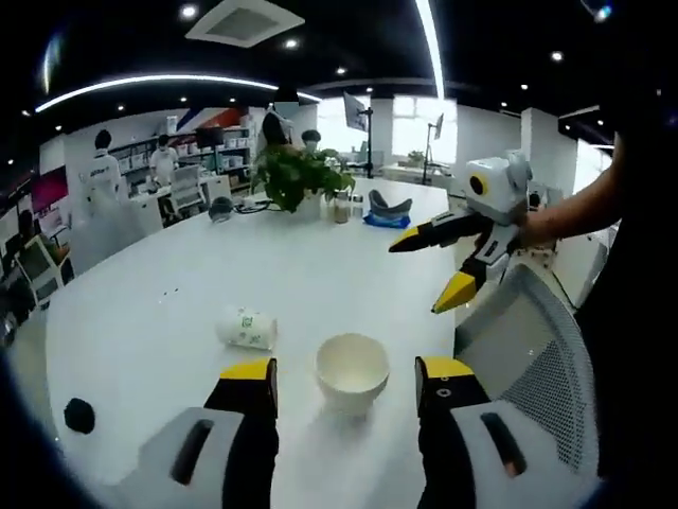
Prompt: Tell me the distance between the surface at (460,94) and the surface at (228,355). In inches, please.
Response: They're about 248.6in apart.

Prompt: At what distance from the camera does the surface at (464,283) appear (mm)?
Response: Roughly 186mm.

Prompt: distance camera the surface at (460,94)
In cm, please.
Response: About 397.2cm from the camera.

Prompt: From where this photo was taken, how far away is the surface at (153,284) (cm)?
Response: Roughly 44.8cm from the viewpoint.

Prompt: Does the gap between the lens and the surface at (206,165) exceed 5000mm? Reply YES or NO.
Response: NO

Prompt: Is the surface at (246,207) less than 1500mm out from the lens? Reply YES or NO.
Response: YES

